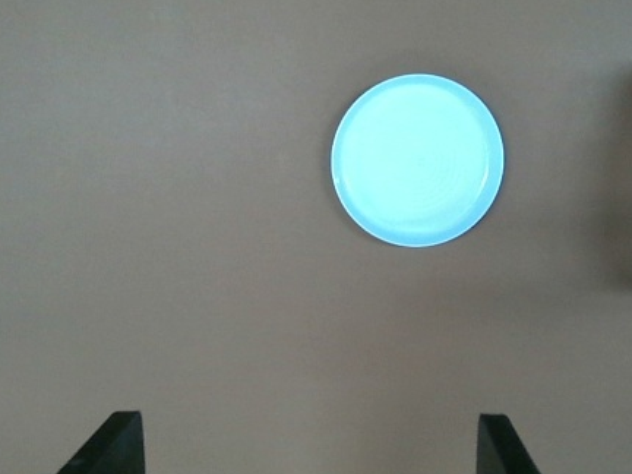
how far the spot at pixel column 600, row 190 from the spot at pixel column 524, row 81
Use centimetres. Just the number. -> 14.8
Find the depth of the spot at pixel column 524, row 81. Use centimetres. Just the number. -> 59.8
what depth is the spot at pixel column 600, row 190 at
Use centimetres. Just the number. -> 60.8
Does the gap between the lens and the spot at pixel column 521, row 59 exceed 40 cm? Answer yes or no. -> Yes
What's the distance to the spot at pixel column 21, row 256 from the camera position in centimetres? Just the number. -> 67.6
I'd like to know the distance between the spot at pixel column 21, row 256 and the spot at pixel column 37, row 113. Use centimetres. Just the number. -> 16.7
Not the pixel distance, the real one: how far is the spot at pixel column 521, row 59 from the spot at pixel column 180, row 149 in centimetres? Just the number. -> 38.6
